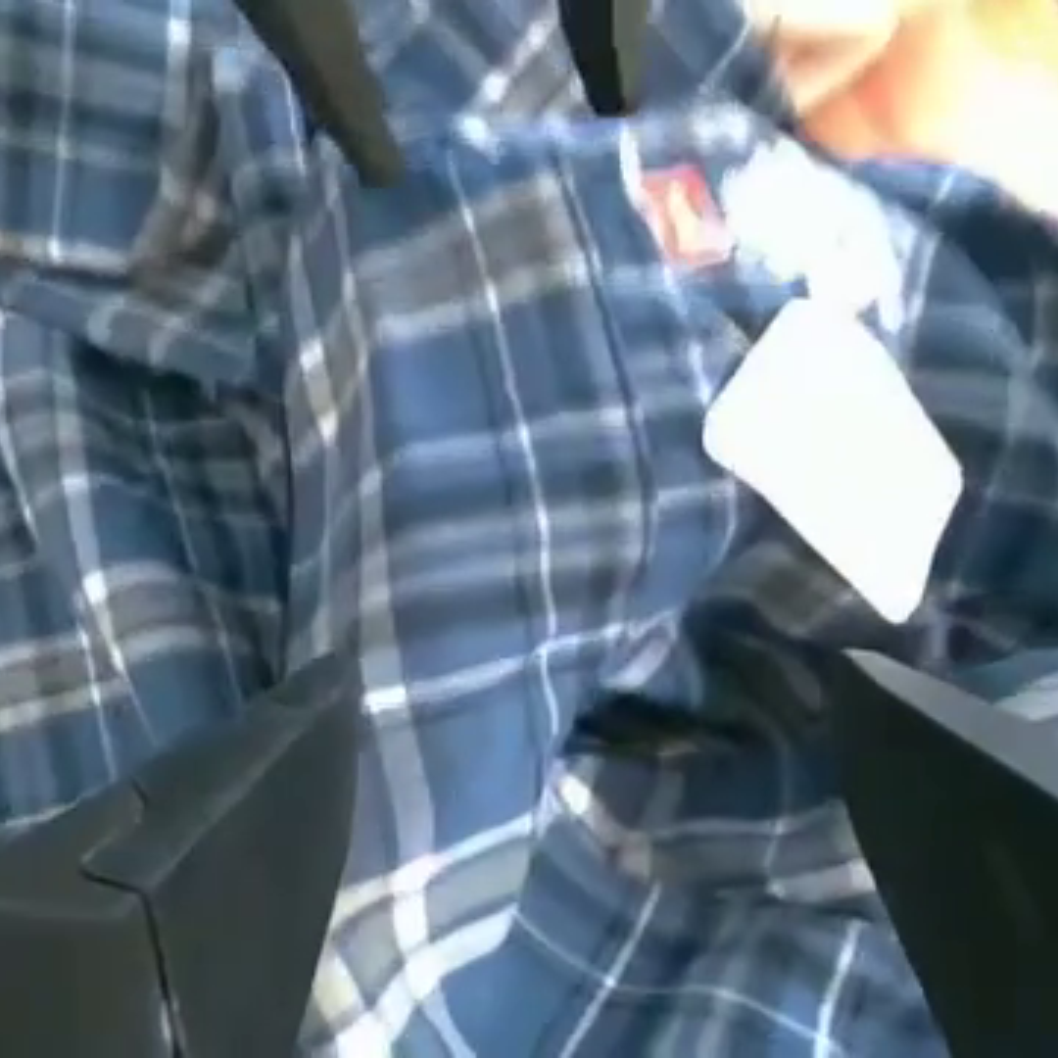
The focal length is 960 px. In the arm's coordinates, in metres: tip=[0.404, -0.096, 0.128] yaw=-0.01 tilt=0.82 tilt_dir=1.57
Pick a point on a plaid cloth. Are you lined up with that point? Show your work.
Plaid cloth: pixel (318, 465)
Spot straight below the gripper: (574, 814)
Gap right in the picture ≈ -0.042 m
Gap up in the picture ≈ 0.047 m
Picture right, in the arm's axes = (cos(yaw), sin(yaw)) = (cos(-0.01), sin(-0.01)) = (1.000, -0.010)
Picture up, in the arm's axes = (-sin(yaw), cos(yaw)) = (0.010, 1.000)
Move = gap right · picture right + gap up · picture up = -0.042 · (1.000, -0.010) + 0.047 · (0.010, 1.000) = (-0.042, 0.047) m
Target = tip + move = (0.404, -0.096) + (-0.042, 0.047) = (0.362, -0.049) m
Length of the move = √((-0.042)² + 0.047²) = 0.063 m
Lined up (within 0.02 m)? 0.063 ≥ 0.02, so no
